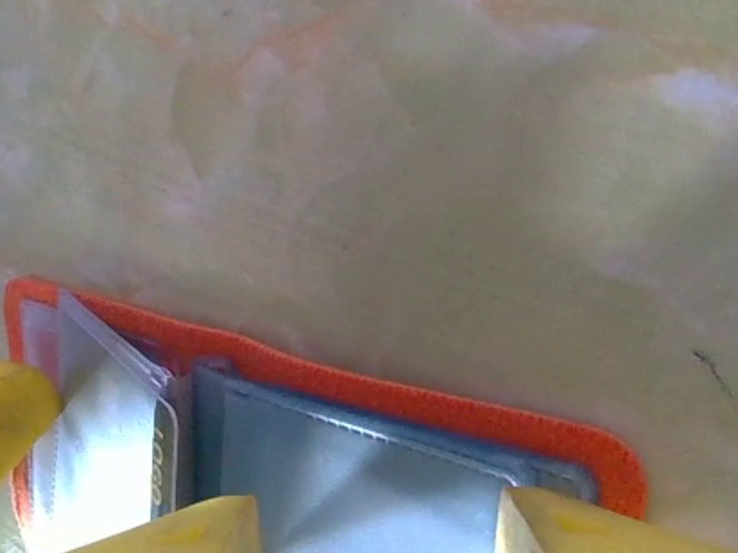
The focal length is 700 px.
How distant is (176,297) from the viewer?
0.447 feet

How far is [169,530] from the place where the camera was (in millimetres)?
81

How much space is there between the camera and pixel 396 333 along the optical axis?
0.109m

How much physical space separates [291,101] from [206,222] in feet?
0.098

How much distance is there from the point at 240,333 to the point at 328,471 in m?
0.031

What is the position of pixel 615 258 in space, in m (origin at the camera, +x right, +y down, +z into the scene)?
(0.031, -0.002, 0.088)

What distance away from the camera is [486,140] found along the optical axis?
9.4cm

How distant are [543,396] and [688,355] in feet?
0.067

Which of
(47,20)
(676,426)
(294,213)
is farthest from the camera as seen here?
(47,20)

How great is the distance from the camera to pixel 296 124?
4.38 inches

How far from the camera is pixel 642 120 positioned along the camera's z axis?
0.271 feet

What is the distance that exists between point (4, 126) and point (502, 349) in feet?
0.414

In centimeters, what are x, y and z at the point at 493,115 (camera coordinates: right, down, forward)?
(1.7, -2.2, 9.3)

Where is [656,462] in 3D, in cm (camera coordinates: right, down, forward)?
(3.7, 2.4, 9.0)

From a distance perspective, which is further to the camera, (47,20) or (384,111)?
(47,20)

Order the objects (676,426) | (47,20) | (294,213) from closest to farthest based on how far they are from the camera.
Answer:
(676,426) < (294,213) < (47,20)

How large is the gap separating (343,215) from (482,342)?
29mm

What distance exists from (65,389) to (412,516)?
0.092 metres

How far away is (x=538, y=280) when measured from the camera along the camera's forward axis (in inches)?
3.70

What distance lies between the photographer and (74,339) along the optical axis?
15.1 cm

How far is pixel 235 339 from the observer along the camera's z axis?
127 millimetres

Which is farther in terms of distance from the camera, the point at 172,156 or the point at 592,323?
the point at 172,156

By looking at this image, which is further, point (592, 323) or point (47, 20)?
point (47, 20)
